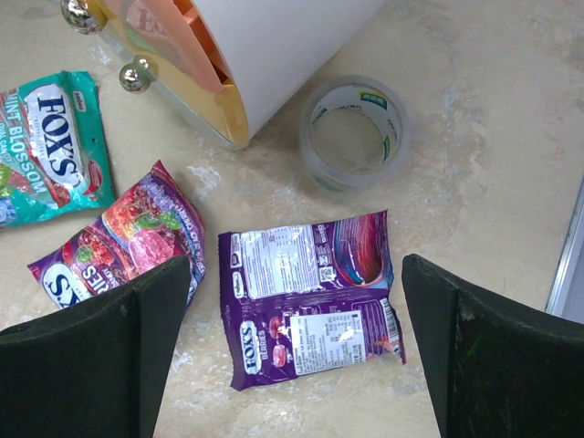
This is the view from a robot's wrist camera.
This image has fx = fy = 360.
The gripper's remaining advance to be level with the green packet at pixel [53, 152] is 152 mm.
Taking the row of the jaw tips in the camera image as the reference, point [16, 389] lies below it.
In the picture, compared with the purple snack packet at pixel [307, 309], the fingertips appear higher.
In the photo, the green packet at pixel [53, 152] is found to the left of the gripper.
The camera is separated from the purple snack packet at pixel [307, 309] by 301 mm.
